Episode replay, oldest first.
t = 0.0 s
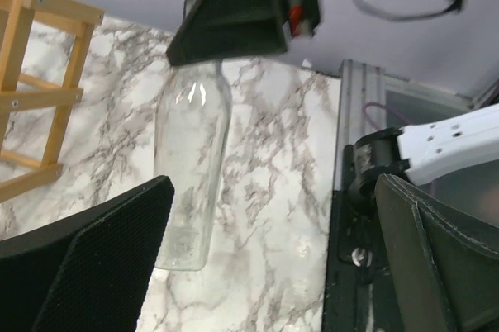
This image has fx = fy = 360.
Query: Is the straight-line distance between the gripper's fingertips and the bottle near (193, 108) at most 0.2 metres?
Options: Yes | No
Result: Yes
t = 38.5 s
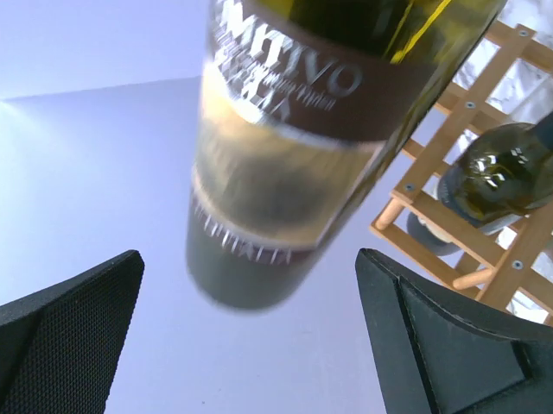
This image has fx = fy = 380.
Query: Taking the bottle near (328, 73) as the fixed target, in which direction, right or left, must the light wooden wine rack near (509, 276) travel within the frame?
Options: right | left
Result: left
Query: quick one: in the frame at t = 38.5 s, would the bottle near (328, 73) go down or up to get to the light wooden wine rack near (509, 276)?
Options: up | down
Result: down
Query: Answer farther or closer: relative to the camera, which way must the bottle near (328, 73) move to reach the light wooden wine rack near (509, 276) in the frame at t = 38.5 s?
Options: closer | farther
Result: farther
